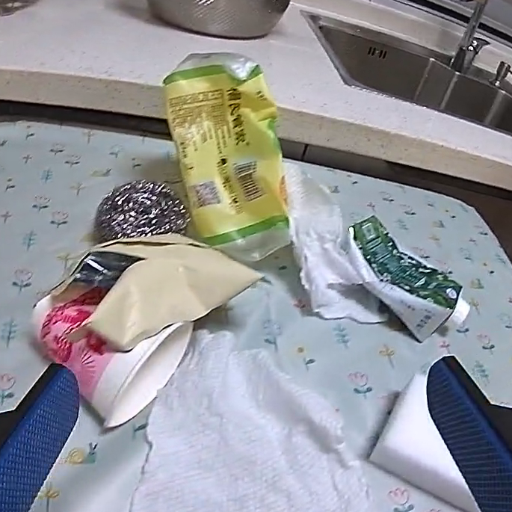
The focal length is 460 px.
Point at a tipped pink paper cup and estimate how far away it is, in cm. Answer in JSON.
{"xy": [105, 359], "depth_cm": 25.0}
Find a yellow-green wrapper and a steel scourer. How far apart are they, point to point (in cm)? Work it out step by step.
Yellow-green wrapper: pixel (225, 164), depth ~ 38.0 cm
Steel scourer: pixel (140, 211), depth ~ 36.8 cm
Gap in the image plane ~ 7.9 cm
Depth gap = 38.0 - 36.8 = 1.2 cm
Total distance = sqrt(gap in the image plane**2 + depth gap**2) = sqrt(7.9**2 + 1.2**2) = 8.0 cm
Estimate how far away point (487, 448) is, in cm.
7.5
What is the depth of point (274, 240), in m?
0.37
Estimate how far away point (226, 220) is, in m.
0.38
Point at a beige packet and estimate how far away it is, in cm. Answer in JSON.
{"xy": [172, 291], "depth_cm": 28.2}
